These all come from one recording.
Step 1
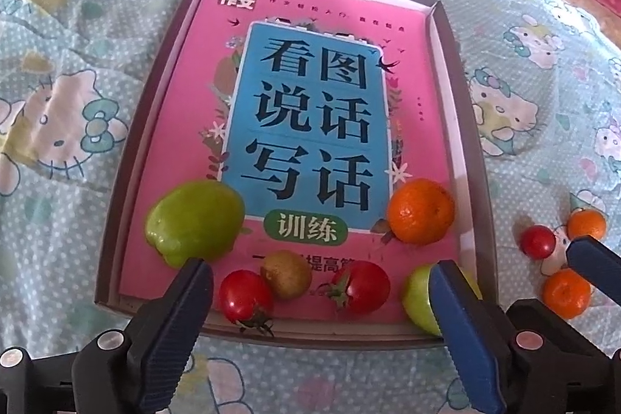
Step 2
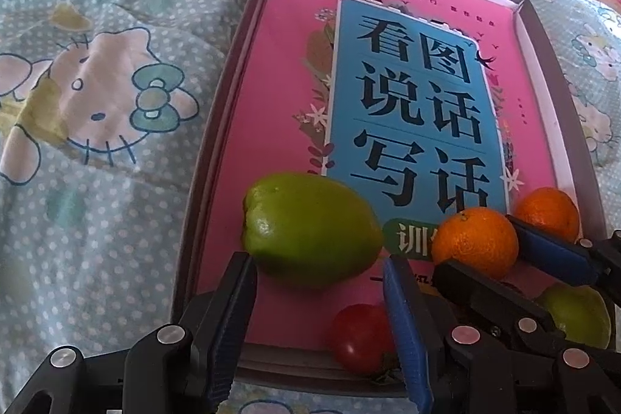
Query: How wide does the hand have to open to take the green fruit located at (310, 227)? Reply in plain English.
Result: To fit around the green fruit located at (310, 227), the fingers should spread 52 millimeters.
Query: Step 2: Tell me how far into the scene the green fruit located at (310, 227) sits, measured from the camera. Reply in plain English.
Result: Measured from the camera, the green fruit located at (310, 227) is 124 millimeters away.
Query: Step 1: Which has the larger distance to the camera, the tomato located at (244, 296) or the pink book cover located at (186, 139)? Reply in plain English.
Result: Between the tomato located at (244, 296) and the pink book cover located at (186, 139), the greater distance from the camera belongs to the pink book cover.
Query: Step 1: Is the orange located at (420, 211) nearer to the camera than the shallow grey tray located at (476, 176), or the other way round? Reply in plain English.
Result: In the comparison between the shallow grey tray located at (476, 176) and the orange located at (420, 211), the closer to the camera is the orange.
